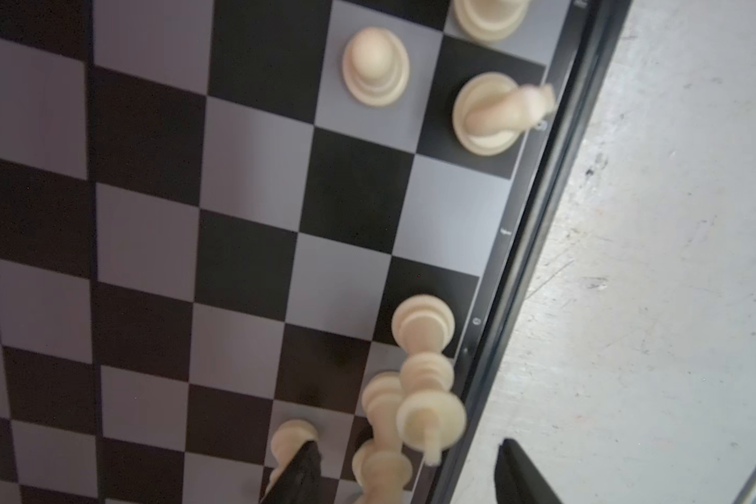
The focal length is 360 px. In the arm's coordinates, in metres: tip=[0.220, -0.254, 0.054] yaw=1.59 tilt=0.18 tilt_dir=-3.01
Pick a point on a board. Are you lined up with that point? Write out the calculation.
Board: at (170, 228)
Where the gripper would land: (401, 471)
Gap right in the image ≈ -0.065 m
Gap up in the image ≈ 0.056 m
Image right, in the arm's axes = (cos(yaw), sin(yaw)) = (cos(1.59), sin(1.59)) = (-0.019, 1.000)
Image up, in the arm's axes = (-sin(yaw), cos(yaw)) = (-1.000, -0.019)
Move = gap right × image right + gap up × image up = -0.065 × (-0.019, 1.000) + 0.056 × (-1.000, -0.019) = (-0.055, -0.066) m
New position = tip + move = (0.220, -0.254) + (-0.055, -0.066) = (0.165, -0.320) m
Length of the move = √((-0.055)² + (-0.066)²) = 0.086 m
Lined up (within 0.02 m)? 0.086 ≥ 0.02, so no
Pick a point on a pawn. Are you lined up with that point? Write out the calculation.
Pawn: at (376, 59)
Where the gripper would land: (401, 471)
Gap right in the image ≈ -0.005 m
Gap up in the image ≈ 0.091 m
Image right, in the arm's axes = (cos(yaw), sin(yaw)) = (cos(1.59), sin(1.59)) = (-0.019, 1.000)
Image up, in the arm's axes = (-sin(yaw), cos(yaw)) = (-1.000, -0.019)
Move = gap right × image right + gap up × image up = -0.005 × (-0.019, 1.000) + 0.091 × (-1.000, -0.019) = (-0.091, -0.007) m
New position = tip + move = (0.220, -0.254) + (-0.091, -0.007) = (0.129, -0.261) m
Length of the move = √((-0.091)² + (-0.007)²) = 0.091 m
Lined up (within 0.02 m)? 0.091 ≥ 0.02, so no
